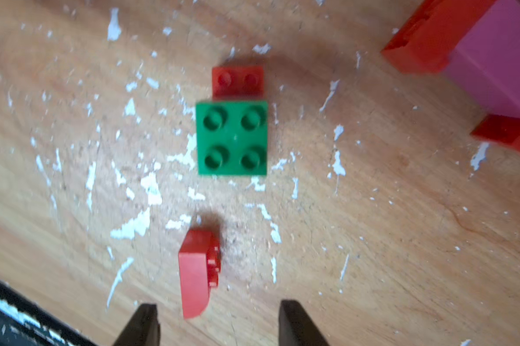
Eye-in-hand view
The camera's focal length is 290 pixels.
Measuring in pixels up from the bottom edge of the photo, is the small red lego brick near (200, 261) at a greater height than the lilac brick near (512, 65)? No.
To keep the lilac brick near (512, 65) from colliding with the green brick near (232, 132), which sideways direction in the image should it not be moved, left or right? Left.
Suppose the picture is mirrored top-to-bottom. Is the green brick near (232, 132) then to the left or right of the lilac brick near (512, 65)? Left.
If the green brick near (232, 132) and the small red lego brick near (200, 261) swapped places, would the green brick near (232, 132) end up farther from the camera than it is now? Yes.
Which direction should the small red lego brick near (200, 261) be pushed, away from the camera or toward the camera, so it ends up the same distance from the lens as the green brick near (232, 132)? Toward the camera.
